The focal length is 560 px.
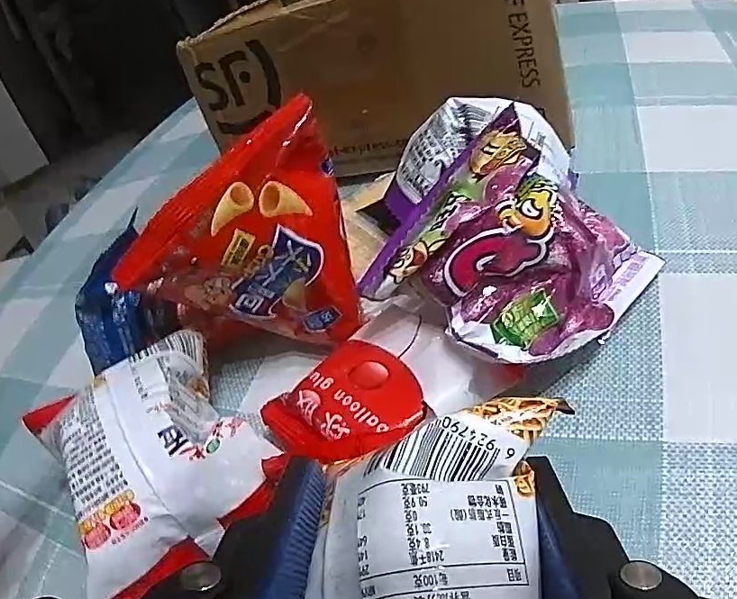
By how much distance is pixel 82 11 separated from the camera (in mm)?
1881

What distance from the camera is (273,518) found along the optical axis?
91mm

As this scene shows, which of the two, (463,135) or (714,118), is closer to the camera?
(463,135)

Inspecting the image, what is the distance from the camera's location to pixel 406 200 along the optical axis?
20.2 cm

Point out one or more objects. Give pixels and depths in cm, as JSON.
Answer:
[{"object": "white noodle packet", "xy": [438, 579], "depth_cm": 8.1}]

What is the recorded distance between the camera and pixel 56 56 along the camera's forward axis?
2.129 meters

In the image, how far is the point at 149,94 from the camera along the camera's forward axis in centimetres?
211.7

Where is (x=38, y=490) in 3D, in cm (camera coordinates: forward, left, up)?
(21.4, 15.7, -8.5)

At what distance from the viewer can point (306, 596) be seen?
0.088 metres

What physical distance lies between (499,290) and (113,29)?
2.354 meters

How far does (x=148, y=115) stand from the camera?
221.7cm

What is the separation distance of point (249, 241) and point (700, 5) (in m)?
0.480

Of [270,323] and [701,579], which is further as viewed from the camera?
[270,323]

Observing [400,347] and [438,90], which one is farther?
[438,90]

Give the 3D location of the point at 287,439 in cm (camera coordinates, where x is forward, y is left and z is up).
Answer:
(16.7, 2.5, -4.3)

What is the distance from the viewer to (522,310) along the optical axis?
153 millimetres

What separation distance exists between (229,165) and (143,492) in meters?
0.103

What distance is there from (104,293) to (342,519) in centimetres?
15.1
